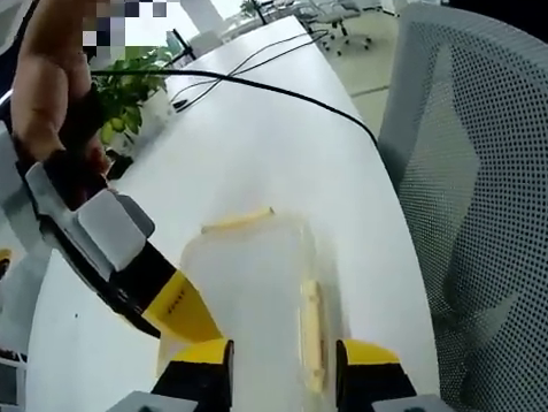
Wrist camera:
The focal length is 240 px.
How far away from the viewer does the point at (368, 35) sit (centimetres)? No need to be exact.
I'd estimate 275 centimetres.
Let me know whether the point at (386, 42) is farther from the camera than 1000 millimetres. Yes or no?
Yes
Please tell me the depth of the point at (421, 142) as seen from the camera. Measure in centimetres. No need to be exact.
Approximately 21 centimetres.
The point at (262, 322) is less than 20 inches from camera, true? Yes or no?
Yes
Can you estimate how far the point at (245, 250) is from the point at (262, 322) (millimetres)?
Looks like 83 millimetres.
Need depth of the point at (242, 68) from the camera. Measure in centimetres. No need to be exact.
I'd say 72 centimetres.
